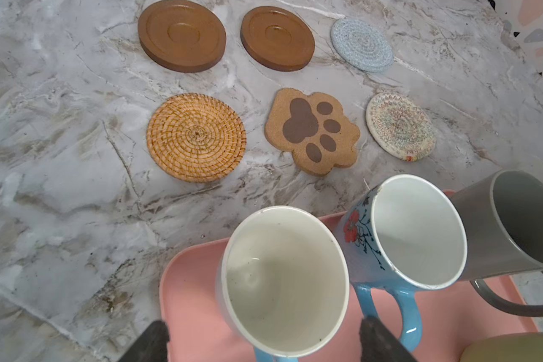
To be level with the light blue mug at column 413, row 235, the gripper must still advance 138 mm.
Only counting the approach direction, the paw-shaped coaster at column 312, row 131 is forward of the fingertip plane by 273 mm.
I need to move sideways to line up with the light blue mug at column 413, row 235, and the move is 133 mm to the right.
The left-right offset of the paw-shaped coaster at column 312, row 131 with respect to the end effector is 62 mm to the right.
To grasp the plain blue mug at column 284, row 281, the jaws have to slide right.
